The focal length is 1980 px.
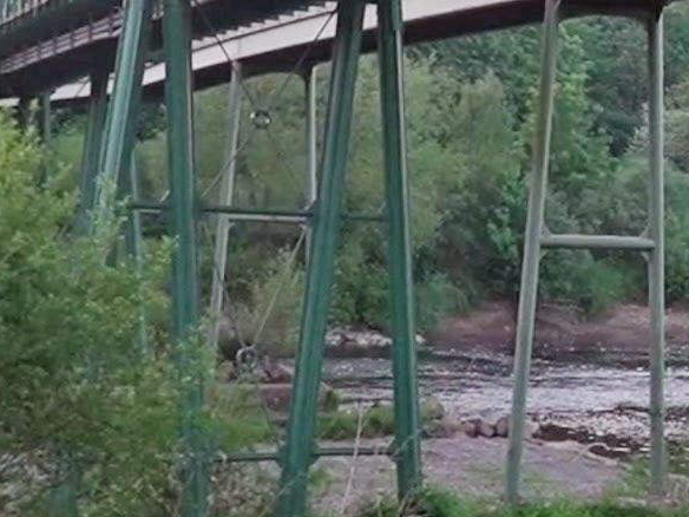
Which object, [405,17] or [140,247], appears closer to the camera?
[140,247]

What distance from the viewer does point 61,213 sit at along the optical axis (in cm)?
1027

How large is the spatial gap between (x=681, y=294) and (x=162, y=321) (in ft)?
89.3

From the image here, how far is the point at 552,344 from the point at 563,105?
22.9 ft

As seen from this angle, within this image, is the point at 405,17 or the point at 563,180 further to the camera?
the point at 563,180

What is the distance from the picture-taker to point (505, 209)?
44.6 m

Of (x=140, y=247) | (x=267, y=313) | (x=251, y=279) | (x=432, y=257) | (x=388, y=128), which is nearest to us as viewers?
(x=140, y=247)

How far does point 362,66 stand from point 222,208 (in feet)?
85.5

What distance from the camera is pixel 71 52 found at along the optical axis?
28.4 meters

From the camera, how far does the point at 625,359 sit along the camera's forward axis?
1633 inches

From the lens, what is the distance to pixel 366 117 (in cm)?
3709

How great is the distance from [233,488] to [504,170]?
24.9 m

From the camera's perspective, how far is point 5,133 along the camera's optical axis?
1059 cm

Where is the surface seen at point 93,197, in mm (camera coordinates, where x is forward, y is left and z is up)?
(27701, 3356, 836)

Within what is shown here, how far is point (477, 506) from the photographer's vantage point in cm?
1833

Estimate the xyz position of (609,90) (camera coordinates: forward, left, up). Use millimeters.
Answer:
(50900, -6819, 4356)

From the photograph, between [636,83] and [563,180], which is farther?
[636,83]

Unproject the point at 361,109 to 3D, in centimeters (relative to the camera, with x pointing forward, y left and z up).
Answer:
(3846, -33, 288)

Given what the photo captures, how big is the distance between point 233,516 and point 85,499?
8896 millimetres

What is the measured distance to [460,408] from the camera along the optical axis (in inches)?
1261

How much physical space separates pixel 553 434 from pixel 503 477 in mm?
5512

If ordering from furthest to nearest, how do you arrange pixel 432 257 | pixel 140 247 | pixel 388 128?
pixel 432 257
pixel 388 128
pixel 140 247

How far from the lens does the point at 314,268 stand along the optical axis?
1888 cm
